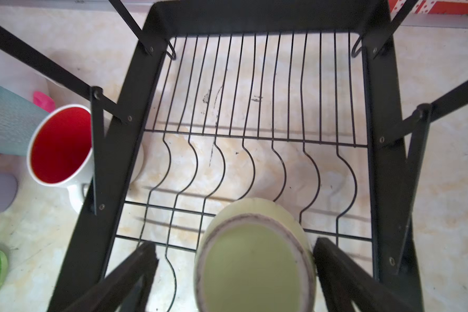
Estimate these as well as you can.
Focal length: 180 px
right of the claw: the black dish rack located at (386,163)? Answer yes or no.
yes

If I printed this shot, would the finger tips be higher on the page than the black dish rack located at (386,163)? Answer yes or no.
no

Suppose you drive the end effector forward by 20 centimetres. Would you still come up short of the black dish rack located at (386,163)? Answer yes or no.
no

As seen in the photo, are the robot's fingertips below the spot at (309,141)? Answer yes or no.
yes

